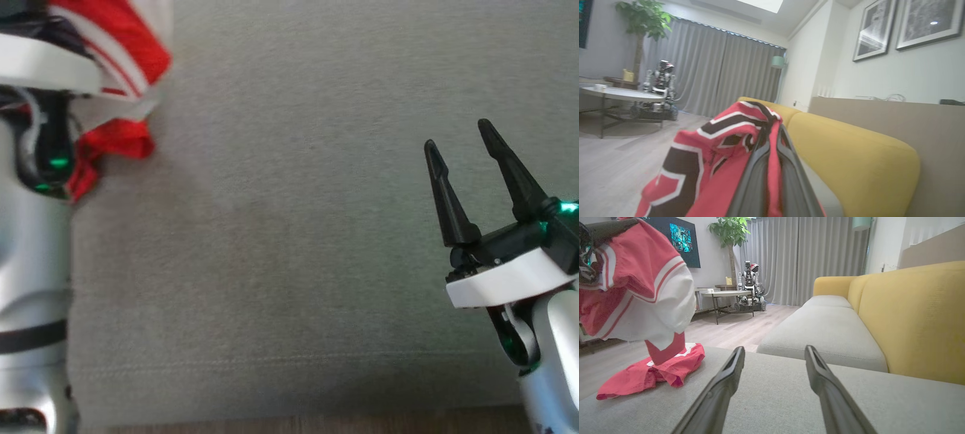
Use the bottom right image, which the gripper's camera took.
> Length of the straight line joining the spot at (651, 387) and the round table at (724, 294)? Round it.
That's roughly 202 cm.
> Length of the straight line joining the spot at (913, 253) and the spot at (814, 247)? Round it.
That's roughly 261 cm.
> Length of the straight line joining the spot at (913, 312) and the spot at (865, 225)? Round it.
That's roughly 298 cm.
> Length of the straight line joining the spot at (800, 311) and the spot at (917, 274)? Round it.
That's roughly 81 cm.
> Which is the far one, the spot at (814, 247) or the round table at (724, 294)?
The spot at (814, 247) is further.
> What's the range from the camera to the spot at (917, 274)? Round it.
About 52 cm.
